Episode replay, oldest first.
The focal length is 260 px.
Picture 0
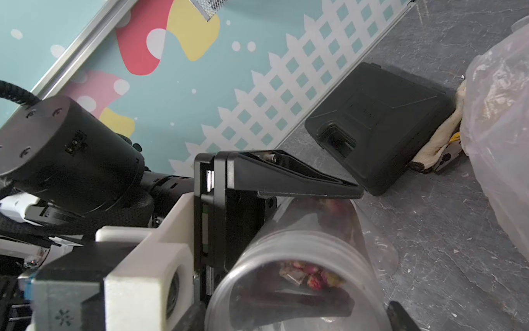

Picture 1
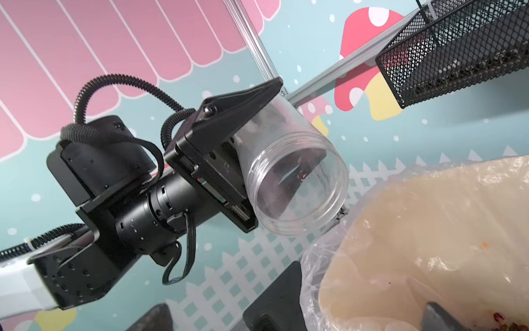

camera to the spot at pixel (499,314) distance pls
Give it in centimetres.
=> roughly 28.6 centimeters
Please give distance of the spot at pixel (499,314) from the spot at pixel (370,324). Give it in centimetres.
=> roughly 26.5 centimeters
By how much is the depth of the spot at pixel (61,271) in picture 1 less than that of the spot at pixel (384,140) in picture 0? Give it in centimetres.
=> 14.3 centimeters
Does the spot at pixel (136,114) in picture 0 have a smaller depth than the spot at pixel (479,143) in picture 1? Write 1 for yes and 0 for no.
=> 0
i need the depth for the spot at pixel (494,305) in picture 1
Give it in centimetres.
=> roughly 28.5 centimeters
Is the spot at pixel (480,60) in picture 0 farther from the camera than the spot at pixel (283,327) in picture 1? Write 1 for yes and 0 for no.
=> 0
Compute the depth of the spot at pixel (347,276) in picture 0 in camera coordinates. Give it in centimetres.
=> roughly 8.2 centimeters
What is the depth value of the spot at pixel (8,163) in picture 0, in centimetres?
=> roughly 16.2 centimeters
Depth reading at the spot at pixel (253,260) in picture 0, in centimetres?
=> roughly 9.0 centimeters
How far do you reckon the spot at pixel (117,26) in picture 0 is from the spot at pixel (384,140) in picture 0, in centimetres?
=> roughly 53.8 centimeters
